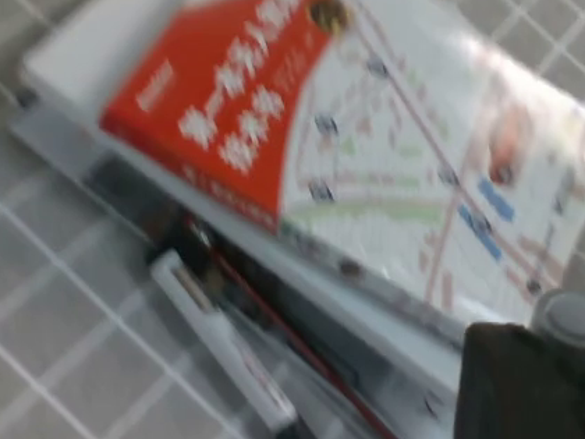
How far away does the spot at pixel <60, 11> sit from the point where this was shot?
A) 695mm B) 458mm
=> B
Looking at this photo, would you say the spot at pixel <422, 140> is nearer to the camera than the spot at pixel <55, 335>?
A) No B) Yes
=> A
quick check: the spot at pixel <18, 324> or the spot at pixel <412, 407> closer to cam?
A) the spot at pixel <18, 324> B) the spot at pixel <412, 407>
=> A
What's the distance between the spot at pixel <138, 252> and the spot at pixel <55, 335>?
A) 32mm B) 18mm C) 59mm
=> C
